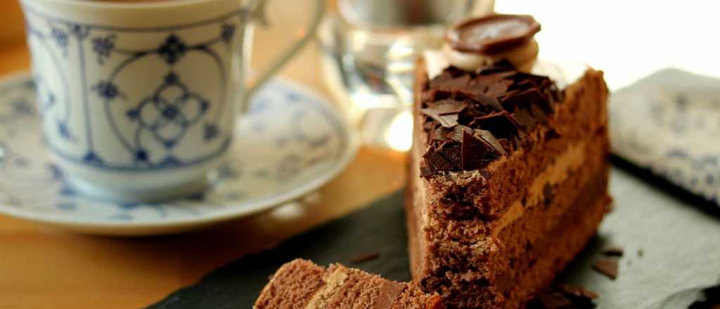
Where along the depth axis is the round chocolate cookie topper near (492, 33), counting from the camera? Use a full sentence.
The distance between the lens and the round chocolate cookie topper near (492, 33) is 18.2 inches.
Depth of the surface at (353, 256) from the viewer? Use a full sentence.
Looking through the camera, the surface at (353, 256) is about 18.1 inches away.
Looking at this photo, what's the depth of the surface at (69, 53)? Use a full sentence.
Along the camera's viewing axis, the surface at (69, 53) is 17.6 inches out.
Distance of the surface at (110, 99) from the lens? Use a full sentence.
The picture puts the surface at (110, 99) at a depth of 17.8 inches.
How far is the round chocolate cookie topper near (492, 33) away from the surface at (110, 99)? Use a full sentence.
A straight line from the round chocolate cookie topper near (492, 33) to the surface at (110, 99) would be 5.7 inches long.
distance the surface at (353, 256) and the surface at (69, 53)
Use a full sentence.
Measured point to point, the surface at (353, 256) and the surface at (69, 53) are 5.1 inches apart.
